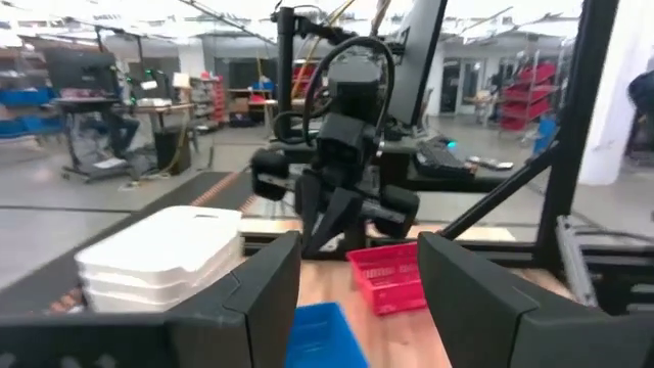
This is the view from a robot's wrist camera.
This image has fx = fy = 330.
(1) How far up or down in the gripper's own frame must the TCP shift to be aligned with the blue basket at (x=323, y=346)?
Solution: 0.262 m down.
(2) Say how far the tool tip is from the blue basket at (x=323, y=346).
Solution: ~0.339 m.
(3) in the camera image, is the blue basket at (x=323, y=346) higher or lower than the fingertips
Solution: Lower.
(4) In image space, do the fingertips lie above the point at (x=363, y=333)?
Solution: Yes.
